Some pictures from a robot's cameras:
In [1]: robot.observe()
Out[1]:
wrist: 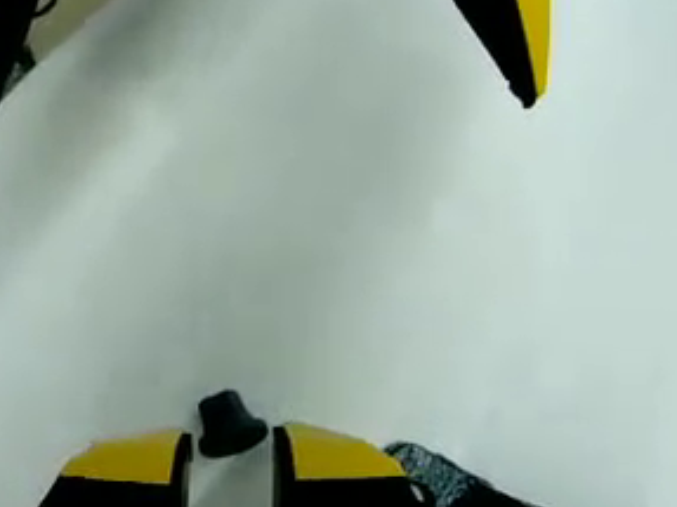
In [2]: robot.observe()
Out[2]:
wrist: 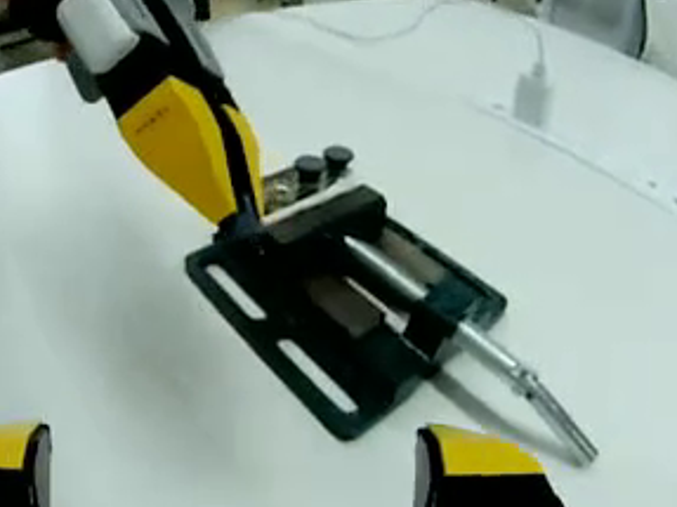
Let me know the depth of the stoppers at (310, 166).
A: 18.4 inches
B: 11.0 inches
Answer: B
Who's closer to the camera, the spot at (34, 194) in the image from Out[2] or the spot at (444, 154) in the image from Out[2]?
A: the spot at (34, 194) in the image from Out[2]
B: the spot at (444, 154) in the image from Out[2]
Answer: A
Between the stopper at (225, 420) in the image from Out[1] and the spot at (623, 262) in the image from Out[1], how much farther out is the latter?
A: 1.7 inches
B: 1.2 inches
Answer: A
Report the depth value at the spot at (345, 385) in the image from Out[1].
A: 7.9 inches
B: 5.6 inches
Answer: B
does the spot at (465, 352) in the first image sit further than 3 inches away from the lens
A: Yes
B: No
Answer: A
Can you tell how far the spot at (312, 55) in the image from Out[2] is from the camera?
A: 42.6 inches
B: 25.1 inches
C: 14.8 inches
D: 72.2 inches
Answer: B
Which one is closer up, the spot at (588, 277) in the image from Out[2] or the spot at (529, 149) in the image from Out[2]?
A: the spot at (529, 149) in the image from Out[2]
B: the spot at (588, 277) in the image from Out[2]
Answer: B
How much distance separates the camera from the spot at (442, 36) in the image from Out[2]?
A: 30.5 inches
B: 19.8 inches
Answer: A
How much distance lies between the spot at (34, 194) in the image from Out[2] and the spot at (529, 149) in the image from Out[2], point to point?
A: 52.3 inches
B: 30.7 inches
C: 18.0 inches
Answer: C
